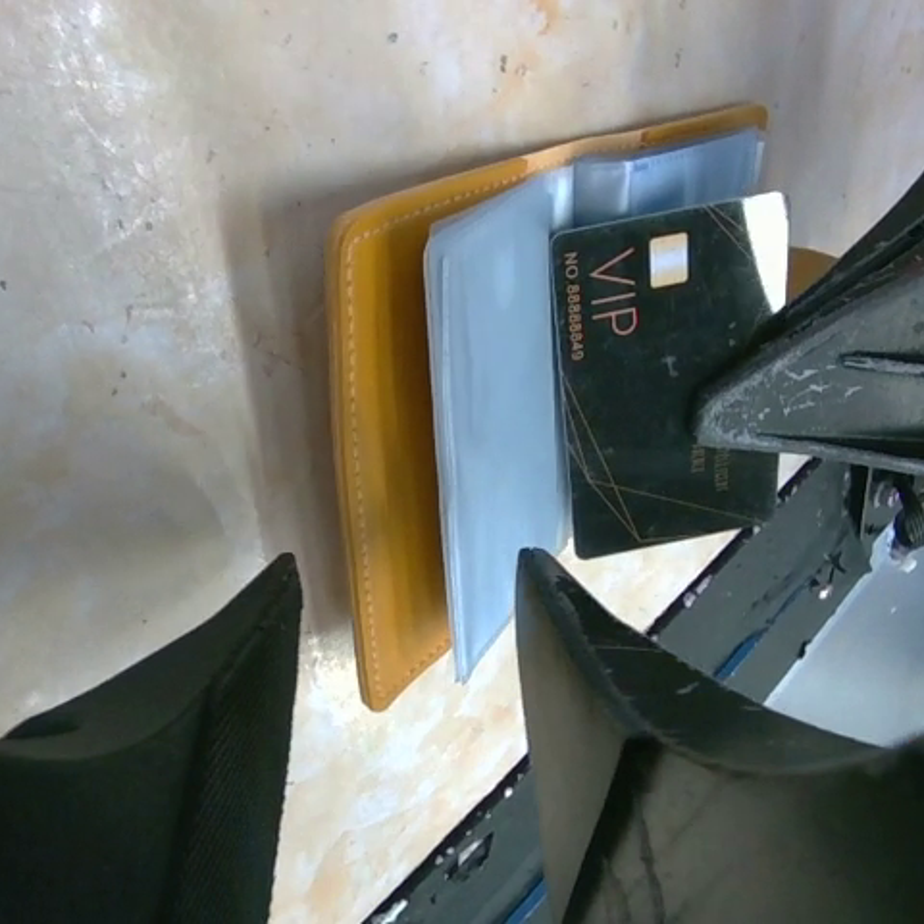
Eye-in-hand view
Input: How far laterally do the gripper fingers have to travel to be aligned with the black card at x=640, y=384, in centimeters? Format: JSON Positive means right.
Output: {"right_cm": 5.3}
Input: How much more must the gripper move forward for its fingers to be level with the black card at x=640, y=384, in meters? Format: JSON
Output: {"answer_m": 0.059}
